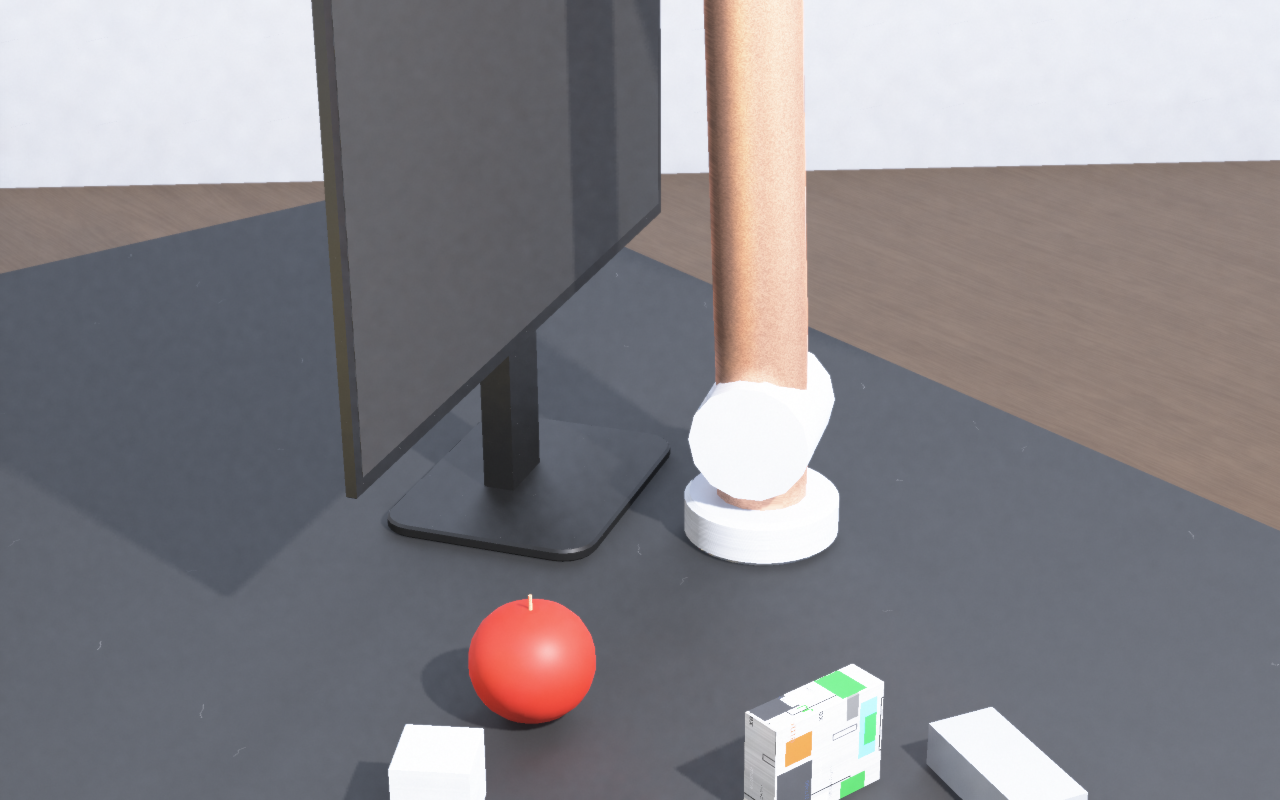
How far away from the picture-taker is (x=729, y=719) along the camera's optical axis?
1344 mm

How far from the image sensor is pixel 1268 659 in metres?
1.408

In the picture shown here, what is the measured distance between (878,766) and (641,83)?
0.707m

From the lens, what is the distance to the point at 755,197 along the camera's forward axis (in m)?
1.443

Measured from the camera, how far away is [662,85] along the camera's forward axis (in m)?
4.374

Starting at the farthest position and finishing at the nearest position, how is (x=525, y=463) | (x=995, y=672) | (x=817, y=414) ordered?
(x=525, y=463)
(x=817, y=414)
(x=995, y=672)

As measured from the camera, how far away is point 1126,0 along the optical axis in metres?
4.355

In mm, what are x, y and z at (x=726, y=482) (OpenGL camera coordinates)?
(63, -60, -1521)

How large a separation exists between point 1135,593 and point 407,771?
0.573m

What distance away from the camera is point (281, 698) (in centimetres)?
137.0

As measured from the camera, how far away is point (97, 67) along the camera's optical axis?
14.088 ft

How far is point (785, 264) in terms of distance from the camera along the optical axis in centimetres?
146.7

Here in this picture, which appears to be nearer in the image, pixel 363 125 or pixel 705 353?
pixel 363 125

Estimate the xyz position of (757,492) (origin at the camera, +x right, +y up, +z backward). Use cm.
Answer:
(8.6, -6.8, -151.7)

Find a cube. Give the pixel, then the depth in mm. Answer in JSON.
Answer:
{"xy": [438, 764], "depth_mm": 1214}

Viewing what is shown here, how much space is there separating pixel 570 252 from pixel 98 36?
2893mm

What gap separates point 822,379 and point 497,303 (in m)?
0.250

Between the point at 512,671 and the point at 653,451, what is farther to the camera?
the point at 653,451
